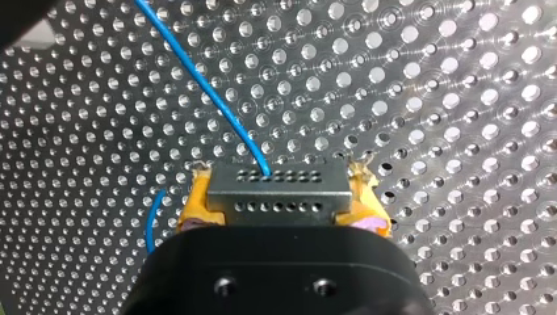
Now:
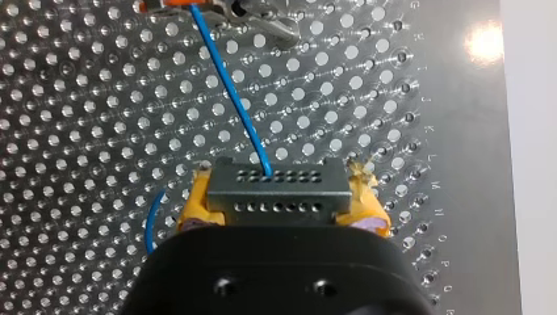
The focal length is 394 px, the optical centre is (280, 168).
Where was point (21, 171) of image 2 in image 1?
[316, 110]
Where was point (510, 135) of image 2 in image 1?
out of view
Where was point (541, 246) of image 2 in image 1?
out of view
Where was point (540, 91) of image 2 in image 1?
out of view
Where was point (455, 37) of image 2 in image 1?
out of view
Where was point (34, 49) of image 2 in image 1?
out of view
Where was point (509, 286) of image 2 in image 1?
out of view
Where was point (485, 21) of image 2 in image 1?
out of view
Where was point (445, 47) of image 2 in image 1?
out of view
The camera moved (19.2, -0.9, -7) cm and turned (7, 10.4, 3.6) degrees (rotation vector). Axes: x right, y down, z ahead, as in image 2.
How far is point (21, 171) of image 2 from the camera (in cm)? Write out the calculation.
In image 1: (316, 110)
Lens distortion: small
Corrected for the turn = (316, 110) rotated by (-7, -10.4, -3.6) degrees = (242, 159)
Disparity in x = 242 - 21 = 221 px
Pixels from centre = 242 - 280 = -38 px
Depth = (focal length × move right - pixels from centre × move ahead) / disparity = (394 × 19.2 - (-38) × (-7)) / 221 = (7564.8 - 266) / 221 = 7298.8 / 221 = 33.0 cm
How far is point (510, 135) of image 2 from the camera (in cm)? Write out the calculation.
In image 1: out of view, so can't triangulate
Depth ≈ 28.8 cm
